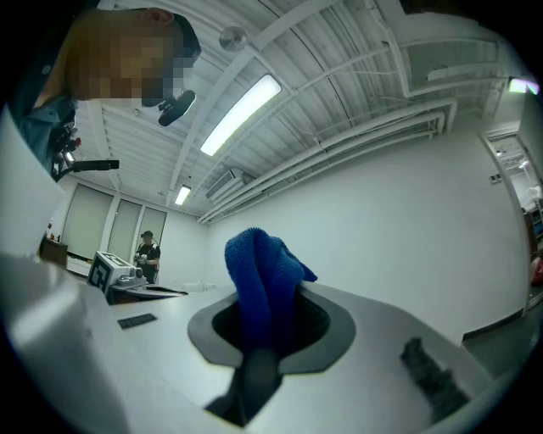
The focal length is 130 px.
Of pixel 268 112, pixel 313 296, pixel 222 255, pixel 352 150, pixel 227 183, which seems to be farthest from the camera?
pixel 222 255

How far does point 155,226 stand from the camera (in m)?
3.476

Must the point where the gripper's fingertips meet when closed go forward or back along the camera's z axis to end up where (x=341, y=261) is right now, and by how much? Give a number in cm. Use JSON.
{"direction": "forward", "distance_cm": 121.0}

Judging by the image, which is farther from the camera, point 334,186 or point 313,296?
point 334,186

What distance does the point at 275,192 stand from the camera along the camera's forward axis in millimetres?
2341

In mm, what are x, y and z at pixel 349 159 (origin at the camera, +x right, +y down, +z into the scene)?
(1105, -836, 1560)

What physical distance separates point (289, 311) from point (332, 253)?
1.552 metres

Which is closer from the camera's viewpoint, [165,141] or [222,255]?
[165,141]

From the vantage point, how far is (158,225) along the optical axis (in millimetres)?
3543

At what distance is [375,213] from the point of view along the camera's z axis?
46.90 inches

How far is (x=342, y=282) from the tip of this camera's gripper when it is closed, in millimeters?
1531

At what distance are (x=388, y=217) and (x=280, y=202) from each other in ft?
5.450

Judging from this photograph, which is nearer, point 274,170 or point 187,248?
point 274,170

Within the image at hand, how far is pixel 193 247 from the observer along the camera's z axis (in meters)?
4.112

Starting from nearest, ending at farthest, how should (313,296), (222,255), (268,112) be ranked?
(313,296)
(268,112)
(222,255)

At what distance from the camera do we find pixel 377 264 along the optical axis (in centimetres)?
103.8

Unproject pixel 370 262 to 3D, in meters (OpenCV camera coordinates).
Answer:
(1.021, 0.457, 1.101)

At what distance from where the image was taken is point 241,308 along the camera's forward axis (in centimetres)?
7.6

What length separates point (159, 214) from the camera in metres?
3.668

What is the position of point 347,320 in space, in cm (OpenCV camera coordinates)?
(4.0, 5.4, 5.1)

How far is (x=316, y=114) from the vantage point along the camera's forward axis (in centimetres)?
128.3

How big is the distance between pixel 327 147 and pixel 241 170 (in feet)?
5.268

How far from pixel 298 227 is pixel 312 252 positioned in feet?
1.424

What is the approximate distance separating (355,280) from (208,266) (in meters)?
4.197

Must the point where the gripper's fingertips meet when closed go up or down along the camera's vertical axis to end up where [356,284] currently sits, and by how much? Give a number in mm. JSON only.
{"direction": "down", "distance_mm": 648}

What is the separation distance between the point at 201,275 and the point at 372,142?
5.515 m

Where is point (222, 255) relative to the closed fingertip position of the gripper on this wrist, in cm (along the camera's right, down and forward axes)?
(-135.6, 97.3, 322.0)
